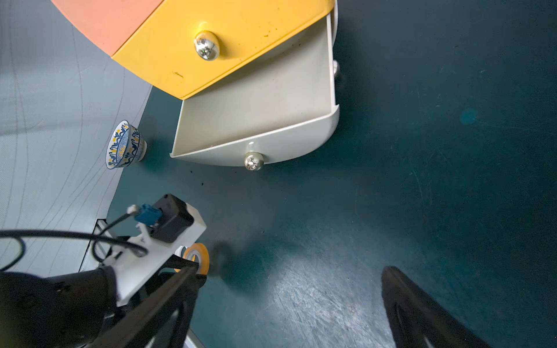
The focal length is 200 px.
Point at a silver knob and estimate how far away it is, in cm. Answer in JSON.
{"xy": [206, 42], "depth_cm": 17.9}
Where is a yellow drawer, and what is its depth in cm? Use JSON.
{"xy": [250, 25], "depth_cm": 17.7}
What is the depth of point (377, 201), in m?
0.20
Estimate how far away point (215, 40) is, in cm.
18.2
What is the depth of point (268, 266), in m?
0.25
